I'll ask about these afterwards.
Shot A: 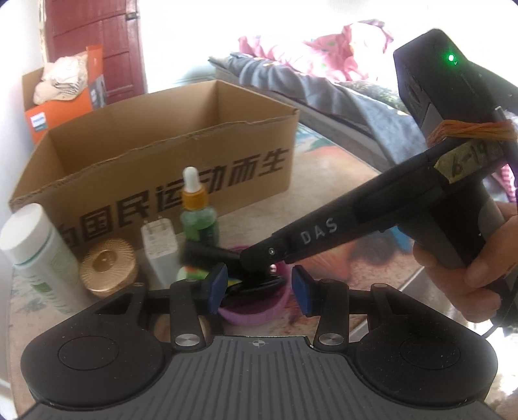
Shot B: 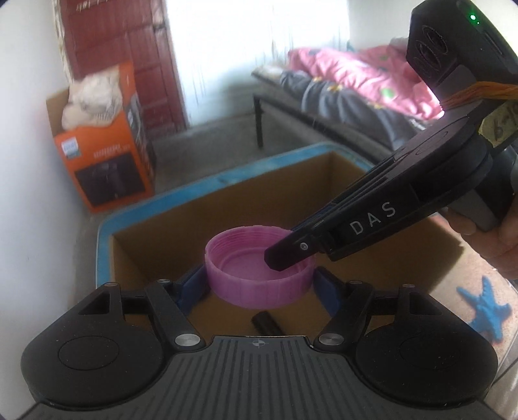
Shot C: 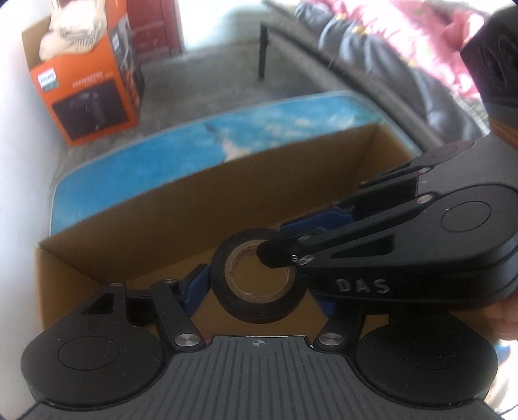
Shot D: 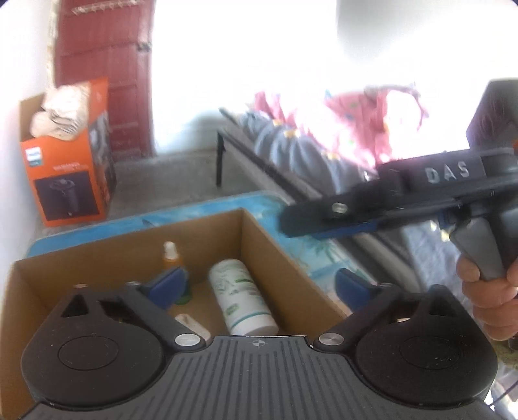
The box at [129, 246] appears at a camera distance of 24 cm.
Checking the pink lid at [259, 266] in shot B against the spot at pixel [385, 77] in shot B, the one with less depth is the pink lid at [259, 266] in shot B.
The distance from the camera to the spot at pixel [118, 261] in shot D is 24 cm.
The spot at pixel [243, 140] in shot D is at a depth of 102 cm.
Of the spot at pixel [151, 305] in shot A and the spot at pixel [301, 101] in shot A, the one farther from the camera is the spot at pixel [301, 101] in shot A.
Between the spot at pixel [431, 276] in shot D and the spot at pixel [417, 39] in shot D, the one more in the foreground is the spot at pixel [431, 276] in shot D.
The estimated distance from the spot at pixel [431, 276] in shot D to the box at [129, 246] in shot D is 46 cm.
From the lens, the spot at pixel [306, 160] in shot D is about 65 cm away.
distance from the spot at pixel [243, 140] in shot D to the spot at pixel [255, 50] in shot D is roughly 122 cm
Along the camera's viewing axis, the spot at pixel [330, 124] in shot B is 72 cm out.
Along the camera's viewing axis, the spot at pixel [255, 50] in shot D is 167 cm out.
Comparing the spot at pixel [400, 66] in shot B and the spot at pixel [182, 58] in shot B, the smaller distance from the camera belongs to the spot at pixel [400, 66] in shot B.
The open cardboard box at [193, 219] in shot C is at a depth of 19 cm.
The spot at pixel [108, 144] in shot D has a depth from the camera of 123 cm.
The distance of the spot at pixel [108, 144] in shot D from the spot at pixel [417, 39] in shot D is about 245 cm.
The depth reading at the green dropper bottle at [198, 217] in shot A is 18 cm.
